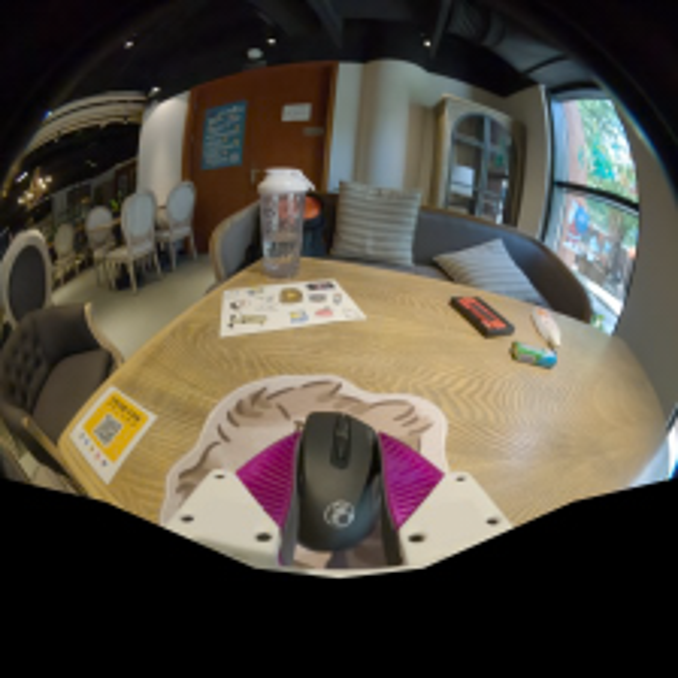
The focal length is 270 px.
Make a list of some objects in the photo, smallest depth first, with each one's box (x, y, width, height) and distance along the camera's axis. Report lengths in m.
green battery: [512, 342, 45, 27]; 0.327 m
clear plastic bottle: [257, 170, 58, 108]; 0.414 m
white sticker sheet: [221, 278, 145, 58]; 0.436 m
gray sofa: [209, 194, 384, 130]; 1.124 m
striped gray pillow: [433, 239, 115, 67]; 1.124 m
striped gray pillow: [330, 182, 91, 84]; 1.244 m
white chair: [106, 191, 54, 103]; 1.711 m
white chair: [157, 182, 40, 87]; 2.298 m

